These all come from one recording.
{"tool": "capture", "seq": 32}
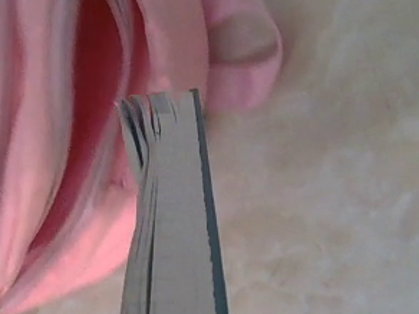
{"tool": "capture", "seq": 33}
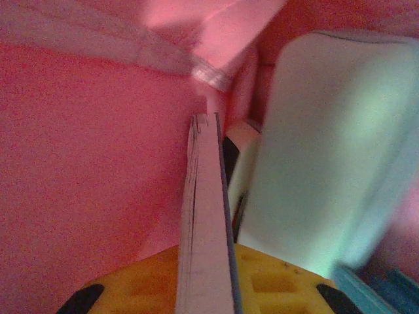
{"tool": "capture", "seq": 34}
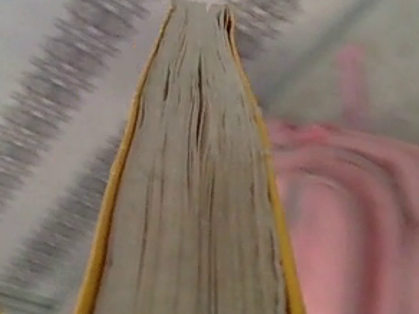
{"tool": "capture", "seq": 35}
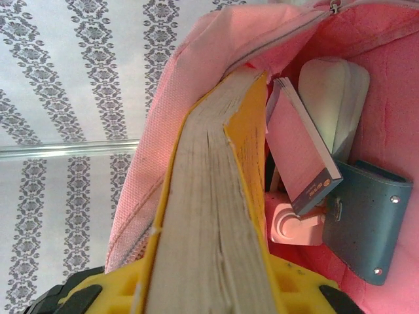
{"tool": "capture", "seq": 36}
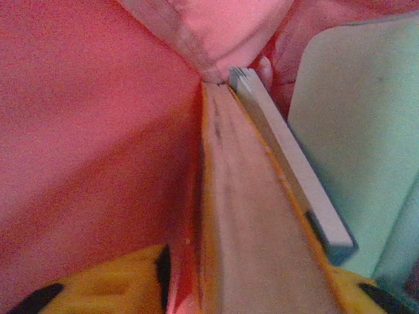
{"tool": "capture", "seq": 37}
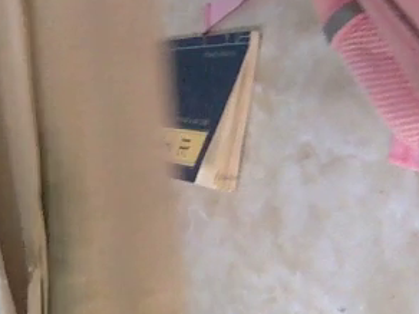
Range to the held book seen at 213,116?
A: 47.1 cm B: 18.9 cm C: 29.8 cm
A

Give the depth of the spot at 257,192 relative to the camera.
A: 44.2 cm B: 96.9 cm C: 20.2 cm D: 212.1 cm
A

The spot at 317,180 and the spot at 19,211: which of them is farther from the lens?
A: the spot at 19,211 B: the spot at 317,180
B

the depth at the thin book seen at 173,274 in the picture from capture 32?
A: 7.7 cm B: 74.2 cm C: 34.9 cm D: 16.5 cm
A

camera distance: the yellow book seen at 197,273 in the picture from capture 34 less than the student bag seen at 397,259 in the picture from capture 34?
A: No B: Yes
B

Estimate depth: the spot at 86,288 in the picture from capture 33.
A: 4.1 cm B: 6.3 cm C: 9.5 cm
B

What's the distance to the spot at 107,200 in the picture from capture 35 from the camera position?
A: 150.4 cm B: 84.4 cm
B

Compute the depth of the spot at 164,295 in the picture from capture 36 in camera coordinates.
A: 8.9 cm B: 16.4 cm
A

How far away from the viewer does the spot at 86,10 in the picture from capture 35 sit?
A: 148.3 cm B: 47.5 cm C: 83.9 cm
B

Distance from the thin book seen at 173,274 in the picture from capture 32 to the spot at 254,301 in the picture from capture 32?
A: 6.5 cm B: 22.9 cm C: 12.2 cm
B

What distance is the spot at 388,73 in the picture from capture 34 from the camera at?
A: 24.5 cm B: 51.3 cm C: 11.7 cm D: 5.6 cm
B

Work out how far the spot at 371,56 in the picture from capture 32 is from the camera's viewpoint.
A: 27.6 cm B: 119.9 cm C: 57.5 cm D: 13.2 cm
A

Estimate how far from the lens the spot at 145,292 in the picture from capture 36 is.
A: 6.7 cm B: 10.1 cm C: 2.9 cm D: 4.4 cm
A

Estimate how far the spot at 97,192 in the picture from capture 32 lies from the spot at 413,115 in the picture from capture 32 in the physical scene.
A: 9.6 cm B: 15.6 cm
B

